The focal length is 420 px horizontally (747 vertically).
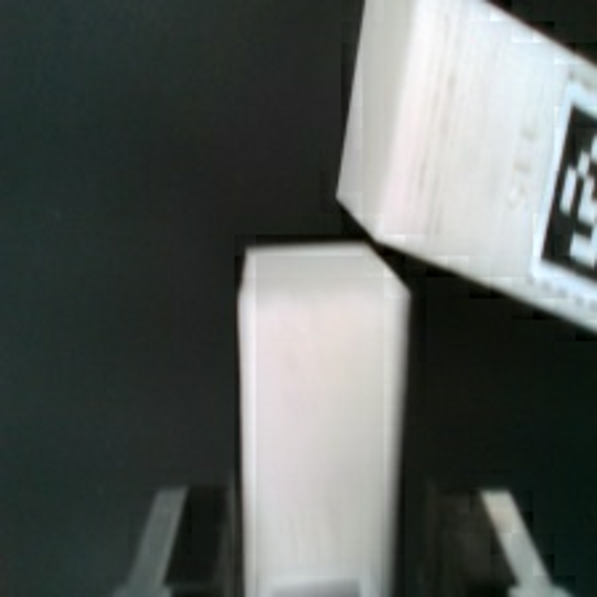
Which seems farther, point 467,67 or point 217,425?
point 217,425

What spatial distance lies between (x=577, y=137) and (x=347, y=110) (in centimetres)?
5.3

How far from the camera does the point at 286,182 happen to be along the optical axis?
4.39 inches

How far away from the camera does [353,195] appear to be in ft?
0.327

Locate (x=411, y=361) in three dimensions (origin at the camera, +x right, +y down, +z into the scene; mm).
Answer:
(33, 12, 127)

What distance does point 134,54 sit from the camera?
100mm

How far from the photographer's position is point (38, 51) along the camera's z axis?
0.314ft

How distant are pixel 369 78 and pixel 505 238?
3.6 cm

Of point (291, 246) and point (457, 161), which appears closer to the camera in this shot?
point (457, 161)

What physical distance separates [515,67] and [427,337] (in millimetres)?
53

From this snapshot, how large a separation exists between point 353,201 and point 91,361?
70mm

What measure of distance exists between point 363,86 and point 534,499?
4.08 inches

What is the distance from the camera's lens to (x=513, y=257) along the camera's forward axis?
9.3 centimetres

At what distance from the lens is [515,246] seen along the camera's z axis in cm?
9.3

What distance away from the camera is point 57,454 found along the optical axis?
0.110m

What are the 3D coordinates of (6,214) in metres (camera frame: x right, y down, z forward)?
(-0.070, -0.010, 0.099)

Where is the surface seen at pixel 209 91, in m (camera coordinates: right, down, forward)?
(-0.023, -0.028, 0.104)

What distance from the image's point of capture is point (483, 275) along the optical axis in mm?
92

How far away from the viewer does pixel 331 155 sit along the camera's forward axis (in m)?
0.113

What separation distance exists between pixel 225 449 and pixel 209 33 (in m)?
0.063

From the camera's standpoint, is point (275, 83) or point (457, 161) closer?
point (457, 161)
